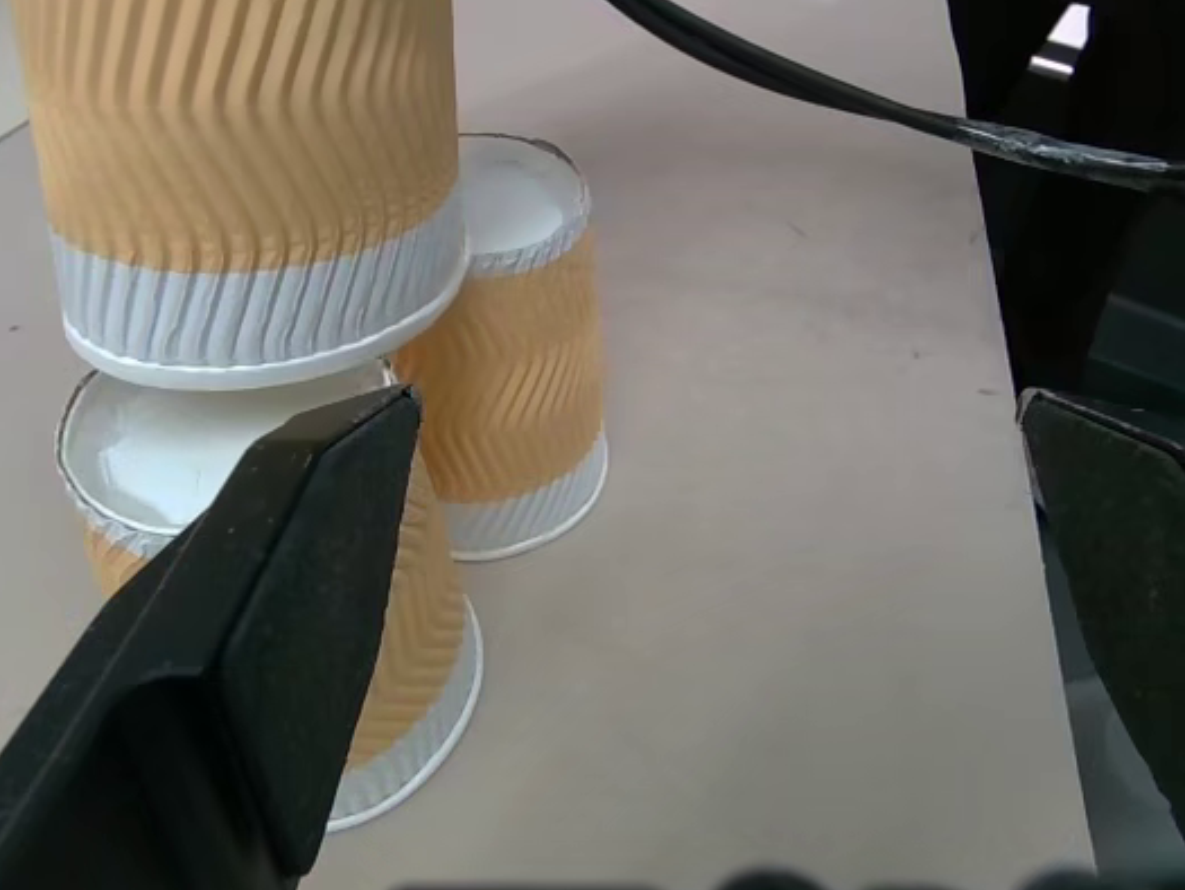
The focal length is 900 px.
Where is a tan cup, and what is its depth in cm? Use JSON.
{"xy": [233, 10], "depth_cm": 10.9}
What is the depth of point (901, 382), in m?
0.279
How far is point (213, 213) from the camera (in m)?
0.122
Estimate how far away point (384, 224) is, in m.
0.135
